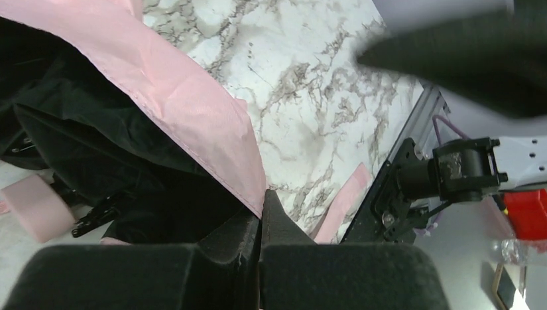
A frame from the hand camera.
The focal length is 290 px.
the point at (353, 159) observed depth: 44 cm
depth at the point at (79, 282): 3 cm
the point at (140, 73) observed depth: 10 cm
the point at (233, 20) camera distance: 36 cm
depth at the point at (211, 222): 19 cm
